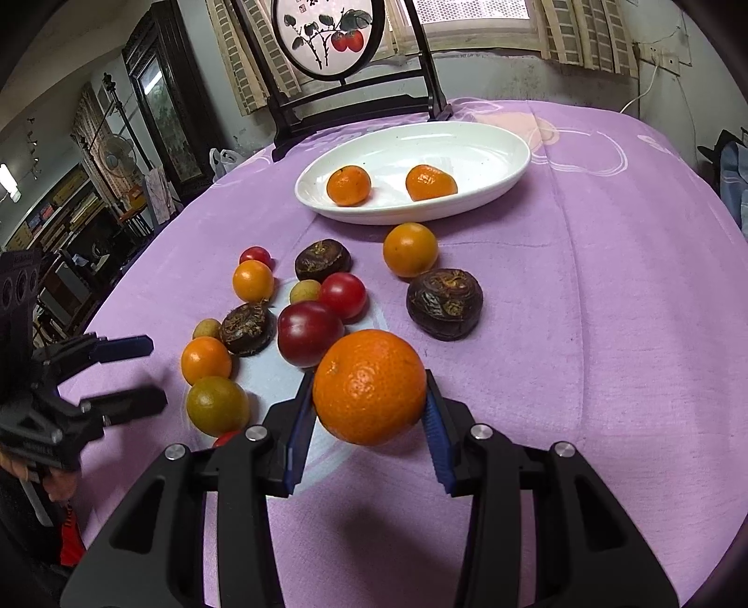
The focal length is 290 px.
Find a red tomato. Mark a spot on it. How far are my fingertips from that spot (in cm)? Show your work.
Where the fingertips would meet: pixel (373, 384), depth ≈ 12.9 cm
Red tomato: pixel (344, 292), depth ≈ 17.5 cm
Forward = object depth - fingertip depth = 17.5 - 12.9 = 4.6 cm
Right of the fingertips ≈ -1.7 cm
Down from the fingertips ≈ -4.4 cm
Total distance = sqrt(forward^2 + right^2 + down^2) = sqrt(4.6^2 + (-1.7)^2 + (-4.4)^2) = 6.6 cm
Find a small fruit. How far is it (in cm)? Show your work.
Position in the image: (411, 248)
Edges: (385, 261), (435, 237)
Size in pixels = sqrt((435 - 385)^2 + (261 - 237)^2) = 55 px
Actual size ≈ 3.7 cm
Depth = focal length * actual size / size in pixels = 290 * 3.7 / 55 = 19.5 cm
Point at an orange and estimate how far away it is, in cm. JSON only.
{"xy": [370, 380], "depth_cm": 9.1}
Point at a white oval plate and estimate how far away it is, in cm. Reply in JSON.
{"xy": [486, 159], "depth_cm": 27.8}
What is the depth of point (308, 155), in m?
0.444
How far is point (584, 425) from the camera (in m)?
0.099
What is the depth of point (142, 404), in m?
0.110
